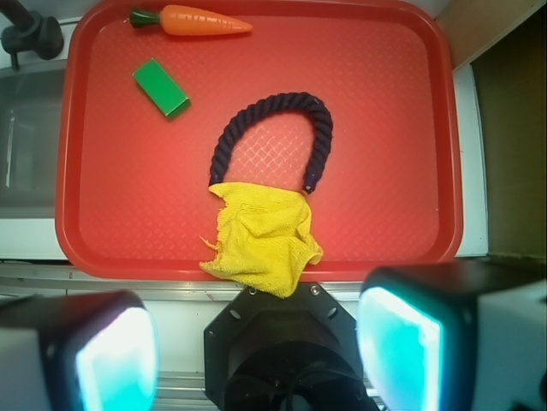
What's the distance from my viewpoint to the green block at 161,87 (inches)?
Around 10.8in.
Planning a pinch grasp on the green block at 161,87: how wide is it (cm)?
It measures about 3.0cm.
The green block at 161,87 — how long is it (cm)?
6.3cm.
